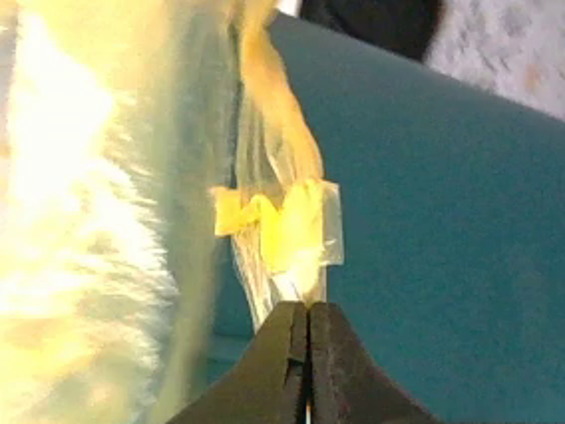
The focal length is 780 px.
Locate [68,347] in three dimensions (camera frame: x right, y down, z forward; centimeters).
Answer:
(-4.6, 2.9, 16.6)

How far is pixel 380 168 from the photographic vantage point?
21.1cm

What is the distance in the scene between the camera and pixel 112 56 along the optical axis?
17.4 centimetres

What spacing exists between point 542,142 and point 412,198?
0.075m

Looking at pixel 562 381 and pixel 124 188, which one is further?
pixel 562 381

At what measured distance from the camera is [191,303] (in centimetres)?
16.4

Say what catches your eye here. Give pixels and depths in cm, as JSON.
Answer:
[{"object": "teal bin wall", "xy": [542, 265], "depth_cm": 22.7}]

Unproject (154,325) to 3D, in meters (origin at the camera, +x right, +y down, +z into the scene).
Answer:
(-0.027, 0.024, 0.162)

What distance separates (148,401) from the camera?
6.29 inches

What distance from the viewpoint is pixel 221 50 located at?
177 mm

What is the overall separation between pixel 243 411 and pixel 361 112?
14.3cm

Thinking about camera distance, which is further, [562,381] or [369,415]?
[562,381]

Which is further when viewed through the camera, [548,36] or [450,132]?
[548,36]

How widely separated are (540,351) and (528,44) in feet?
1.139

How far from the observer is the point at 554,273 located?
228 mm

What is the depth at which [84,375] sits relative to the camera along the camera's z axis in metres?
0.163

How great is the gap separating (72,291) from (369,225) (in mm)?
76

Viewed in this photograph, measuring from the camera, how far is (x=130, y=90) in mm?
171
